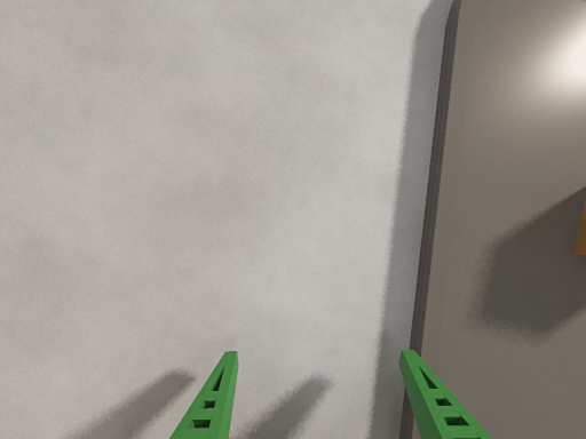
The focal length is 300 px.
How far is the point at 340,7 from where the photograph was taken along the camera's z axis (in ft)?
0.442

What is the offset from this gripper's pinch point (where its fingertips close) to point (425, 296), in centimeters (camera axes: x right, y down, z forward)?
(4.6, -2.0, 1.2)

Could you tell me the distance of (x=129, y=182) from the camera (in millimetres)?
126

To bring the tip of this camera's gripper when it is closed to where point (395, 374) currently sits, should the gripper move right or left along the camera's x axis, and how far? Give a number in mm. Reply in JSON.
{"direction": "right", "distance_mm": 36}

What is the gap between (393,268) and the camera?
0.135m

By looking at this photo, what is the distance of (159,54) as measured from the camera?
0.418ft

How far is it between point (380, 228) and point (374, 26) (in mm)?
91

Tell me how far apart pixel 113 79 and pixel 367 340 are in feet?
0.513

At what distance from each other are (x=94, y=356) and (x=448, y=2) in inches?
8.66

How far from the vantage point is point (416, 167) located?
0.137 m

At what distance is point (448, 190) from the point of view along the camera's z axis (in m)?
0.127

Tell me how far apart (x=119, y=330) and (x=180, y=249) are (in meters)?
0.041

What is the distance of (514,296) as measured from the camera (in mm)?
137

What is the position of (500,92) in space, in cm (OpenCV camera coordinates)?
(9.5, -5.8, 13.7)

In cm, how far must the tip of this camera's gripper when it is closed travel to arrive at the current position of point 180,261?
6.9

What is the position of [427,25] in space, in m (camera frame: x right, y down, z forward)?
(0.062, -0.089, 0.138)

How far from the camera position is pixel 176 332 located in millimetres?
126

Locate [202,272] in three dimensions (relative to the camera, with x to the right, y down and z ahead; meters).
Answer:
(-0.039, 0.023, 0.128)

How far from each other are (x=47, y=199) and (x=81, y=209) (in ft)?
0.046

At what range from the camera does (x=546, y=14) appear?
5.51 inches

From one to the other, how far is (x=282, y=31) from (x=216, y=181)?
2.84 inches
